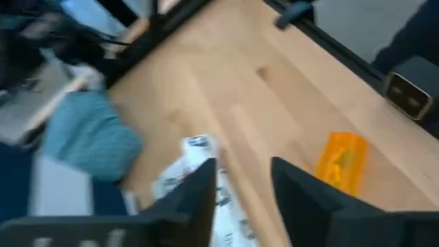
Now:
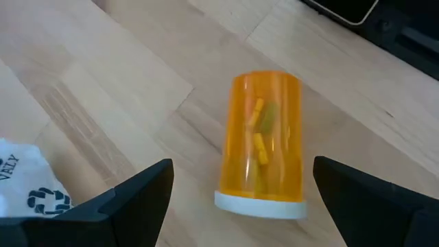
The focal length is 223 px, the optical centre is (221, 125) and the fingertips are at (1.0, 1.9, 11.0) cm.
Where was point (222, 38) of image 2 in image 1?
[330, 109]
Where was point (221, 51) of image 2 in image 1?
[328, 116]
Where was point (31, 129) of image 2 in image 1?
[211, 130]
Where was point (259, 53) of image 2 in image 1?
[350, 123]
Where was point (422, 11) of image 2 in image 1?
out of view
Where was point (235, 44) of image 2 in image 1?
[337, 115]
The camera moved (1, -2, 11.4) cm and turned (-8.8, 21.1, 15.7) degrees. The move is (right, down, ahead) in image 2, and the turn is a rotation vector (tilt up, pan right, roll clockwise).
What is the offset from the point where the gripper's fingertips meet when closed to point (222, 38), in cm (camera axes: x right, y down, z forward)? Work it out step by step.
Match in image 1: (330, 109)
Lens distortion: small
Without the rotation = (330, 109) rotated by (8.8, -21.1, -15.7) degrees = (231, 61)
Parallax in y = 61 - 38 = 23 px
Pixels from centre = 61 - 125 = -64 px
Depth = (focal length × move down - pixels from centre × move ahead) / parallax = (223 × (-2) - (-64) × 11.4) / 23 = (-446 - (-729.6)) / 23 = 283.6 / 23 = 12.3 cm
Right of the camera = (x - centre x) × depth / focal length = (222 - 221) × 12.3 / 223 = 0.1 cm
Down from the camera = (y - centre y) × depth / focal length = (38 - 125) × 12.3 / 223 = -4.8 cm
From the fingertips = (right, down, depth) - fingertips = (0.1, -4.8, 12.3) - (1.0, 1.9, 11.0) = (-0.9, -6.7, 1.3) cm
Between the fingers? no
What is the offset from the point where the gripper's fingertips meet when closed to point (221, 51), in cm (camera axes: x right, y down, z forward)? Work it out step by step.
Match in image 1: (328, 116)
Lens distortion: small
Without the rotation = (328, 116) rotated by (8.8, -21.1, -15.7) degrees = (231, 68)
Parallax in y = 68 - 51 = 17 px
Pixels from centre = 68 - 125 = -57 px
Depth = (focal length × move down - pixels from centre × move ahead) / parallax = (223 × (-2) - (-57) × 11.4) / 17 = (-446 - (-649.8)) / 17 = 203.8 / 17 = 12.0 cm
Right of the camera = (x - centre x) × depth / focal length = (221 - 221) × 12.0 / 223 = 0.0 cm
Down from the camera = (y - centre y) × depth / focal length = (51 - 125) × 12.0 / 223 = -4.0 cm
From the fingertips = (right, down, depth) - fingertips = (0.0, -4.0, 12.0) - (1.0, 1.9, 11.0) = (-1.0, -5.9, 1.0) cm
Between the fingers? no
